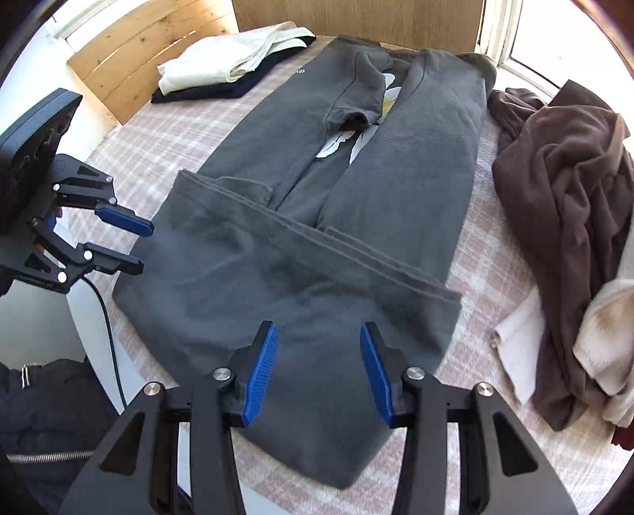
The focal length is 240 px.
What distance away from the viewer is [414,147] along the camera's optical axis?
0.626ft

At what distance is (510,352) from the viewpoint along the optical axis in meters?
0.138

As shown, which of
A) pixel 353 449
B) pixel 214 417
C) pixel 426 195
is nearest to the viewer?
pixel 214 417

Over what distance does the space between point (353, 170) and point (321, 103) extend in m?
0.116

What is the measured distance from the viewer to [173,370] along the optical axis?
6.63 inches

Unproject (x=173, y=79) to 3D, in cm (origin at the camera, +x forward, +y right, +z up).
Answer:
(29.1, -26.8, 34.1)

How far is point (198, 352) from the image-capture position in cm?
16.4

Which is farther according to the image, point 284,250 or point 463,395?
point 284,250

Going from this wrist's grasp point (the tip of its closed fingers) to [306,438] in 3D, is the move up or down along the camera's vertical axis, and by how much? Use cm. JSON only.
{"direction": "down", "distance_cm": 8.3}

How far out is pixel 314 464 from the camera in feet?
0.420

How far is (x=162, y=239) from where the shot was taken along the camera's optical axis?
0.674ft

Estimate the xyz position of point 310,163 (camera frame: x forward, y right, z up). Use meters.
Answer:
(0.216, -0.007, 0.094)

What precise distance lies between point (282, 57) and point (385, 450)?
1.844 ft

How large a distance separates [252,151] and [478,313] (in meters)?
0.273

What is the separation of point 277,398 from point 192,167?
0.264 metres

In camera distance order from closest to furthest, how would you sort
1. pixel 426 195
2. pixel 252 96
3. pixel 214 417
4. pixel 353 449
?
1. pixel 214 417
2. pixel 353 449
3. pixel 426 195
4. pixel 252 96

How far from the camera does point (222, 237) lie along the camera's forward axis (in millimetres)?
192

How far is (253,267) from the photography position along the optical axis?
18.3 cm

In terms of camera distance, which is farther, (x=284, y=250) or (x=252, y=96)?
(x=252, y=96)

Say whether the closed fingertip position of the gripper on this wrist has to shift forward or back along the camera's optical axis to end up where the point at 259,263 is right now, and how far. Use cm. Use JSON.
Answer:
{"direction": "forward", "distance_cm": 5.3}

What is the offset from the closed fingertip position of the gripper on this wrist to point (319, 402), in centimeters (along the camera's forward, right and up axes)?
(1.5, -0.1, -5.6)

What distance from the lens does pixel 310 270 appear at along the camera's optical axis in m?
0.172

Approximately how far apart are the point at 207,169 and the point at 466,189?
10.13 inches

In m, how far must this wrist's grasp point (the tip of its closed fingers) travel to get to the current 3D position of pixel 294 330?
0.039

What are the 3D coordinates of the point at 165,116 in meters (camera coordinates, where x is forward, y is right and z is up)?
(0.320, -0.280, 0.270)

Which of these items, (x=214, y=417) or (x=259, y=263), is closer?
(x=214, y=417)

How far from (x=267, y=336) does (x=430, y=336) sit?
0.108 metres
